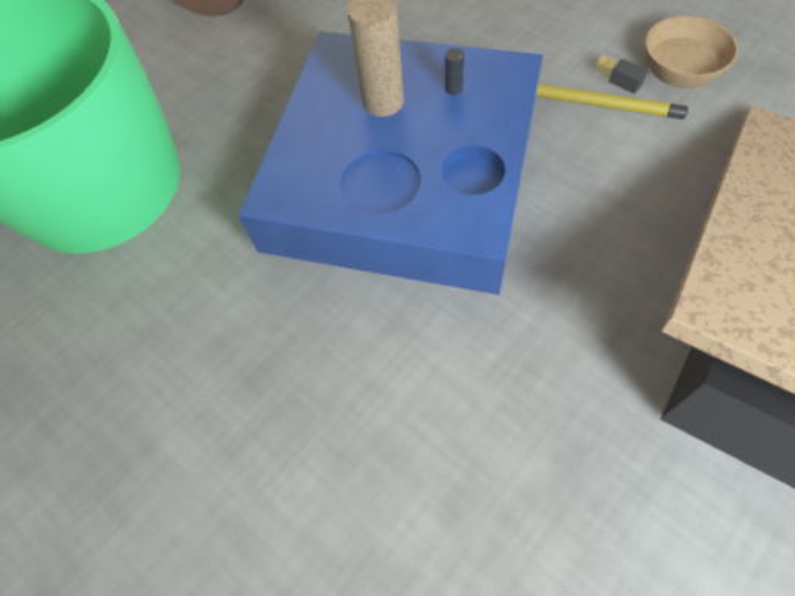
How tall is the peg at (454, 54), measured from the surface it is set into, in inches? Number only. 1.0
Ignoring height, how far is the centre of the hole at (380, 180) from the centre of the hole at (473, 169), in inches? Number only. 2.0
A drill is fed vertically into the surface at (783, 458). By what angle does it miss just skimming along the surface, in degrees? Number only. 0
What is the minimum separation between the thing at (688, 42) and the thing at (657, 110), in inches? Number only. 0.7
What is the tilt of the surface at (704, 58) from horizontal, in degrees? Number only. 0
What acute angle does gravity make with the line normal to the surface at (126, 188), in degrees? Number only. 83
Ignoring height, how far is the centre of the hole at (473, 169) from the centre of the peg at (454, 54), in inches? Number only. 2.4
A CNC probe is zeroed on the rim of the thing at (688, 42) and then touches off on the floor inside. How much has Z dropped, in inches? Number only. 0.5
